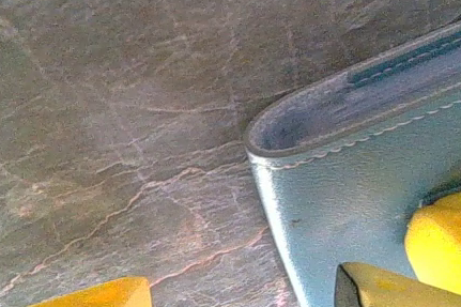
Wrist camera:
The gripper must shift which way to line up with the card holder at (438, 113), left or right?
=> Relative to my fingers, the card holder at (438, 113) is on my right.
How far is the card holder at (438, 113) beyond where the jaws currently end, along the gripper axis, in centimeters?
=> Along the tool axis, the card holder at (438, 113) sits beyond the tool tip by 1.1 centimeters.
